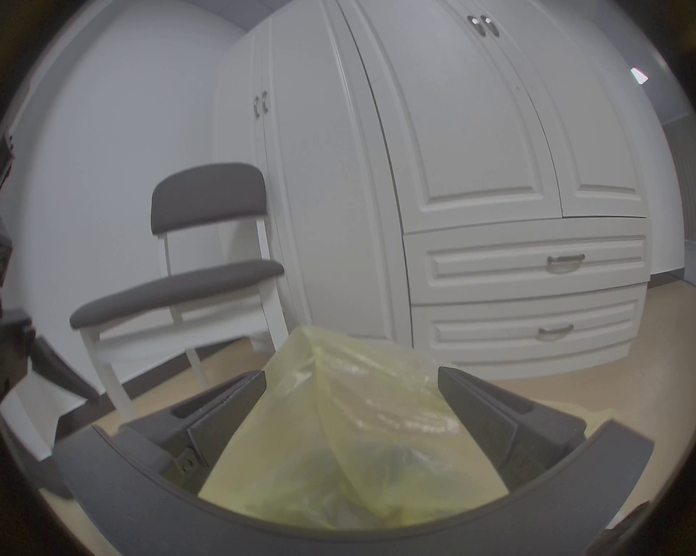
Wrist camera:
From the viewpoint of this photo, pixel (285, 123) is 49.6 cm away.
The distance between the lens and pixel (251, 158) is 58.5 cm.
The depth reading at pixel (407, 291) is 47.1 cm.
